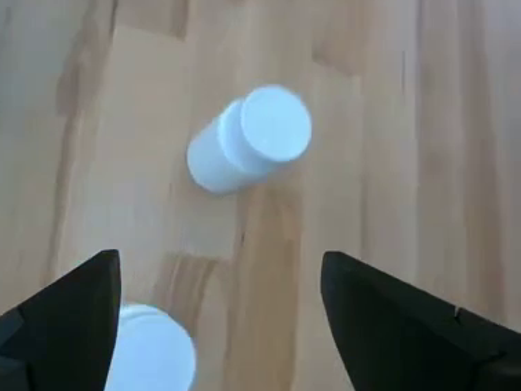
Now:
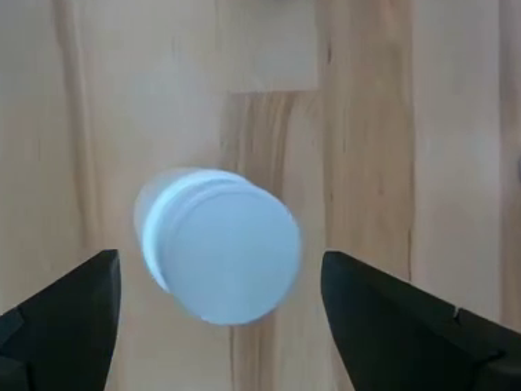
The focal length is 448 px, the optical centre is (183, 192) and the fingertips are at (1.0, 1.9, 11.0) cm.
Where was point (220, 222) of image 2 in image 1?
[145, 339]
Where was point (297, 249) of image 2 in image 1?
[191, 368]
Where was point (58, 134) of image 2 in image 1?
[37, 257]
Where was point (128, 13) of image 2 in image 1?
[109, 185]
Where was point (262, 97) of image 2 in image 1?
[191, 259]
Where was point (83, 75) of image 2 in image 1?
[67, 219]
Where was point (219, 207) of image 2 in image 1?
[146, 329]
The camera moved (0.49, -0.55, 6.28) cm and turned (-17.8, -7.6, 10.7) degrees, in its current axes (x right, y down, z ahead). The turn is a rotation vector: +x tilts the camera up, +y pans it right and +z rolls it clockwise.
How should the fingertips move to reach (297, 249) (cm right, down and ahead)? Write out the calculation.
Same point in image 1: (191, 368)
Lens distortion: small
With the camera's turn undone = (191, 368) rotated by (17.8, 7.6, -10.7) degrees = (267, 213)
Disparity in y = 213 - 249 = -36 px
Pixels from centre = 213 - 192 = 21 px
Depth = (focal length · move down - pixels from centre · move ahead) / disparity = (448 · (-0.55) - 21 · 6.28) / (-36) = (-246.4 - 131.88) / (-36) = -378.28 / (-36) = 10.5 cm
Right of the camera = (x - centre x) · depth / focal length = (297 - 183) · 10.5 / 448 = 2.7 cm
Down from the camera = (y - centre y) · depth / focal length = (249 - 192) · 10.5 / 448 = 1.3 cm
From the fingertips = (right, down, depth) - fingertips = (2.7, 1.3, 10.5) - (1.0, 1.9, 11.0) = (1.7, -0.6, -0.5) cm
Is that point where the fingertips would close? yes
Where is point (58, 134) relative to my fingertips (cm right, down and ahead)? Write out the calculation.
Same point in image 1: (37, 257)
Lens distortion: small
With the camera's turn undone = (37, 257) rotated by (17.8, 7.6, -10.7) degrees = (102, 137)
Disparity in x = 102 - 58 = 44 px
Pixels from centre = 102 - 183 = -81 px
Depth = (focal length · move right - pixels from centre · move ahead) / disparity = (448 · 0.49 - (-81) · 6.28) / 44 = (219.52 - (-508.68)) / 44 = 728.2 / 44 = 16.6 cm
Right of the camera = (x - centre x) · depth / focal length = (58 - 183) · 16.6 / 448 = -4.6 cm
Down from the camera = (y - centre y) · depth / focal length = (134 - 192) · 16.6 / 448 = -2.1 cm
From the fingertips = (right, down, depth) - fingertips = (-4.6, -2.1, 16.6) - (1.0, 1.9, 11.0) = (-5.6, -4.0, 5.6) cm
Is that point where the fingertips would close? no
